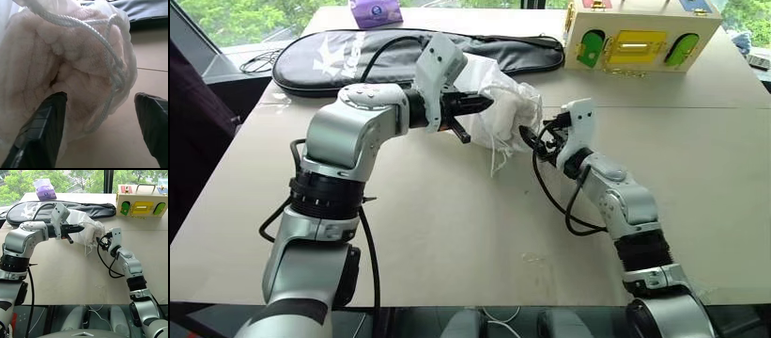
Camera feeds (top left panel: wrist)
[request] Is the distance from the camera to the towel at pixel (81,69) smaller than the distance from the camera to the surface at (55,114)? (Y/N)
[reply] N
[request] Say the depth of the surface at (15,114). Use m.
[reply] 0.109 metres
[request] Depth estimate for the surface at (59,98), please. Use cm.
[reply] 9.3 centimetres
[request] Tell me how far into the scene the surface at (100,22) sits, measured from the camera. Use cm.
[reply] 8.1 centimetres
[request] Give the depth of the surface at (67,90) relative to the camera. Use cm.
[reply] 11.0 centimetres
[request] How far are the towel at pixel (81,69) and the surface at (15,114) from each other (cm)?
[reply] 6.4 centimetres
